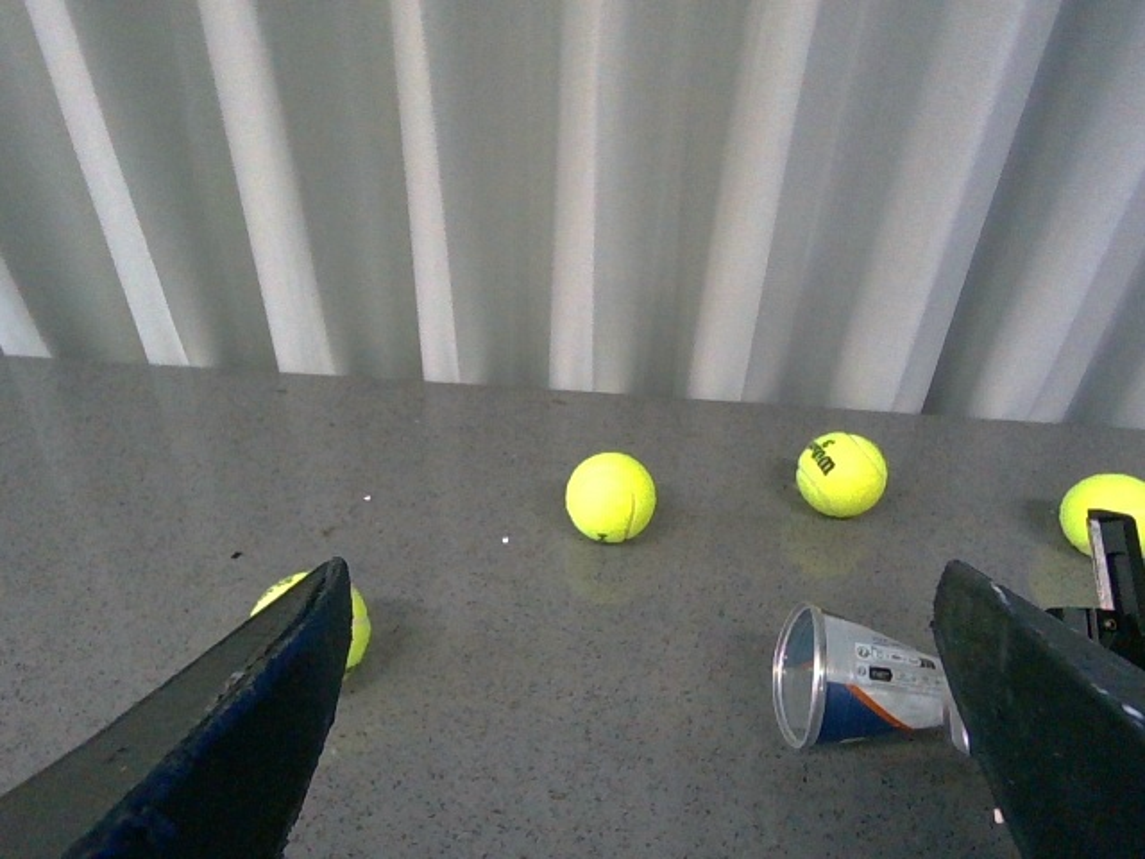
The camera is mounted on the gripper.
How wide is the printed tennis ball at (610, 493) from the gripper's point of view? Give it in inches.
2.6 inches.
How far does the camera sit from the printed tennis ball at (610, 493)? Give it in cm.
51.8 centimeters.
